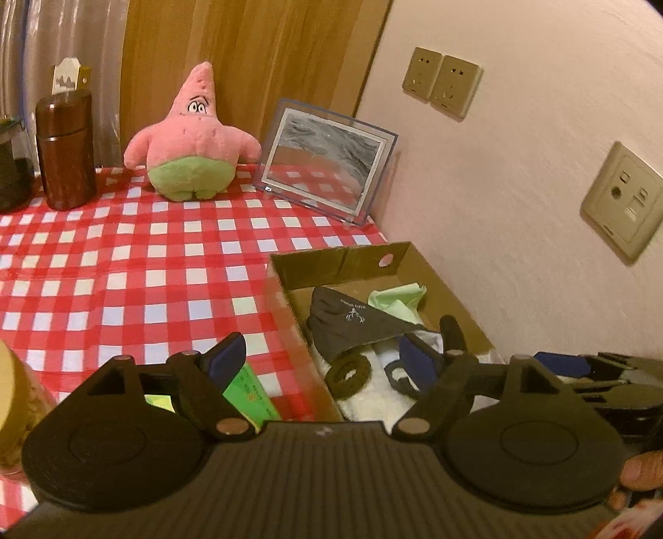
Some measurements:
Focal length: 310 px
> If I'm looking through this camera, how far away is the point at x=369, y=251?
Depth: 41.7 centimeters.
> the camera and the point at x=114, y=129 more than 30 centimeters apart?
Yes
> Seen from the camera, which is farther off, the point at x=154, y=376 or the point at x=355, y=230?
The point at x=355, y=230 lies farther out.
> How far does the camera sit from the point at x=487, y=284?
I'd estimate 36.0 centimeters.
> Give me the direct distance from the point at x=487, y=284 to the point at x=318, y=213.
Around 32.0 centimeters, point to point.
